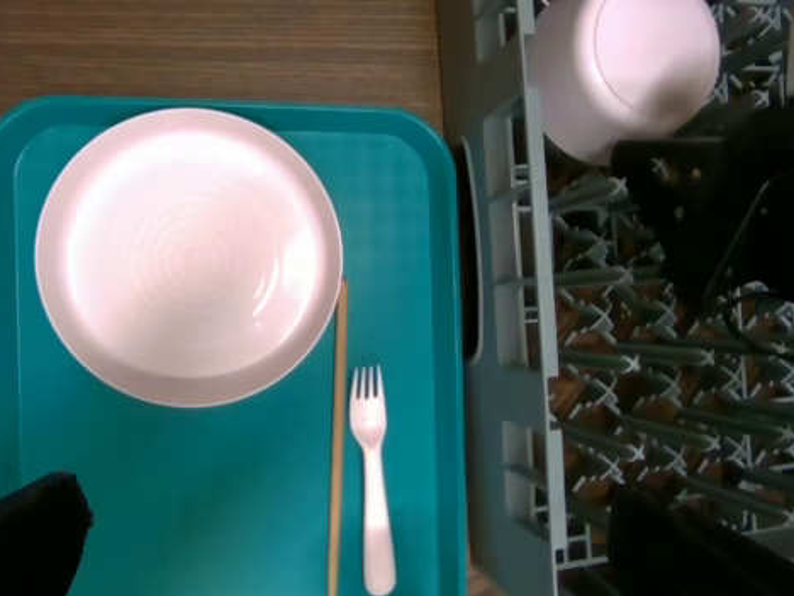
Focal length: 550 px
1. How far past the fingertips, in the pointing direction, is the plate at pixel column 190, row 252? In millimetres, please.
268
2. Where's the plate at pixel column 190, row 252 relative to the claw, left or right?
left
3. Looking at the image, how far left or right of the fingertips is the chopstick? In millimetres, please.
left 5
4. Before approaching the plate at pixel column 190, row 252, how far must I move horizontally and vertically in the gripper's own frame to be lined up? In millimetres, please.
left 103 and down 54
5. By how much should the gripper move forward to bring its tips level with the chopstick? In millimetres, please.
268
